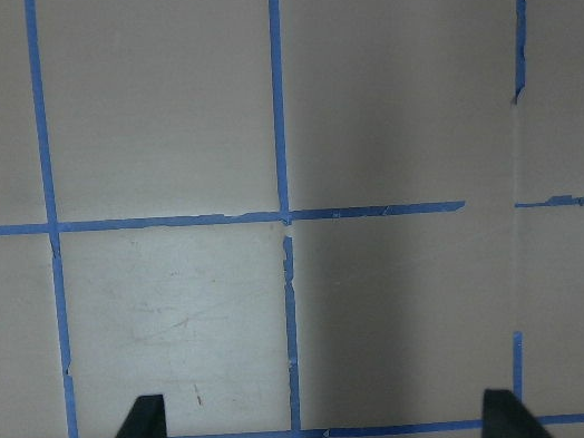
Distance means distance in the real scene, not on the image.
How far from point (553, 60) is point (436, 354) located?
32.4cm

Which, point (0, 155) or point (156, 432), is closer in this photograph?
point (156, 432)

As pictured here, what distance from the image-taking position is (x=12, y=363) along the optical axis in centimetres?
54.3

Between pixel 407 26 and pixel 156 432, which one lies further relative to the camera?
pixel 407 26

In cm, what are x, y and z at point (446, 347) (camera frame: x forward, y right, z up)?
(55.4, 16.4, -13.6)

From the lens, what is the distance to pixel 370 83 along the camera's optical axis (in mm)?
519

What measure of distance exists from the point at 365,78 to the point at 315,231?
162 millimetres

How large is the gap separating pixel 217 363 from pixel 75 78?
32.7cm

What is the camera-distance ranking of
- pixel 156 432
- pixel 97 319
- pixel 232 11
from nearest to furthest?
pixel 156 432 → pixel 232 11 → pixel 97 319

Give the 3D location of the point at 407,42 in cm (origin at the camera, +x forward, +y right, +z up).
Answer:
(51.6, 11.4, 17.5)

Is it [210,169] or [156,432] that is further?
[210,169]

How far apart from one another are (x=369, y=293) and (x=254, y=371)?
14.8 centimetres

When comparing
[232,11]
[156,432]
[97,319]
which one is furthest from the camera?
[97,319]

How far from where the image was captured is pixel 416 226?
53.8cm

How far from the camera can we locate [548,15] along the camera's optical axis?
0.516 metres

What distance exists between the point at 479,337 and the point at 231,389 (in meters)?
0.270

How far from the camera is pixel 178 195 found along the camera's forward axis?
0.527 metres

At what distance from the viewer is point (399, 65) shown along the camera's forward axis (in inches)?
20.39

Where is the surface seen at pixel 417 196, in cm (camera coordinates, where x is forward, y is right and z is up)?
(53.4, 12.9, 2.3)

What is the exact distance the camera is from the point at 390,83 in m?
0.520

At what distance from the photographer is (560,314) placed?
55.3cm

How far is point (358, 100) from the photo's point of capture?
0.521 m

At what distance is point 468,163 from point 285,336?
0.260 metres
